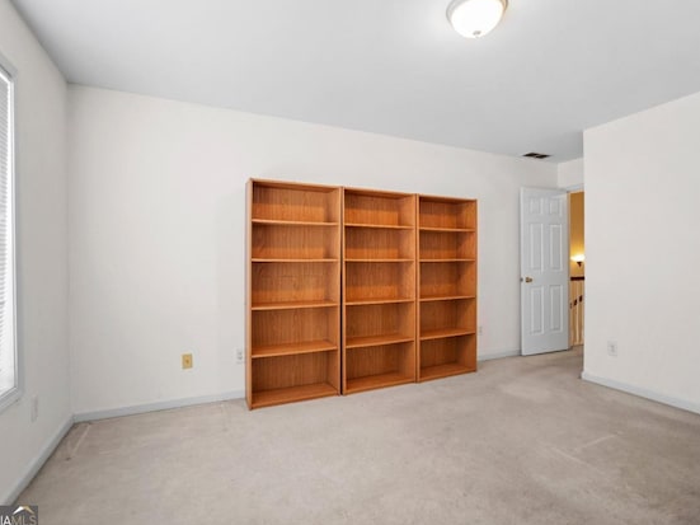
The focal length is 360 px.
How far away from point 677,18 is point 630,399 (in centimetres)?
277

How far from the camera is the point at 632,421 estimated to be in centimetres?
257

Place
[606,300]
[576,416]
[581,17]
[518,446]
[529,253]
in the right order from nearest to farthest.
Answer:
[581,17] → [518,446] → [576,416] → [606,300] → [529,253]

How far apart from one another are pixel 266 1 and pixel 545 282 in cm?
420

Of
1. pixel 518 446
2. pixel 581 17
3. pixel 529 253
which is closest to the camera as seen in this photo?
pixel 581 17

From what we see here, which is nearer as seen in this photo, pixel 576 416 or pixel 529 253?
pixel 576 416

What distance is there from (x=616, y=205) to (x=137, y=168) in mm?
4116

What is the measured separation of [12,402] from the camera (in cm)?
181

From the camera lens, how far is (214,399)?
307 centimetres

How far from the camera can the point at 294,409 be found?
9.47 ft

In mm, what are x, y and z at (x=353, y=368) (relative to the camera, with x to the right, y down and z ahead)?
(43, 1020, 3534)

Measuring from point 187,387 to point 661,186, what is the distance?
4237mm

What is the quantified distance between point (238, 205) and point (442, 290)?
2285mm

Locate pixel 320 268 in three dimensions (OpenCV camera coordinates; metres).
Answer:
(-0.27, 0.06, 3.39)

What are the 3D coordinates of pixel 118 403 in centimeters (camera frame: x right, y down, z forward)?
(-173, 106, 281)

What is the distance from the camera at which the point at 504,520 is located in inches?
63.7

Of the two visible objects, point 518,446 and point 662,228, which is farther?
point 662,228

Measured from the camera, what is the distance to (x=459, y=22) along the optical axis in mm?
1853

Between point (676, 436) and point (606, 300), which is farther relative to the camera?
point (606, 300)

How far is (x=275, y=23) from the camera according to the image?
2.03 m

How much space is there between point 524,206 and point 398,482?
142 inches

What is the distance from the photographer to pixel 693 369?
2.75m

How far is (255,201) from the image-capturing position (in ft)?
10.3
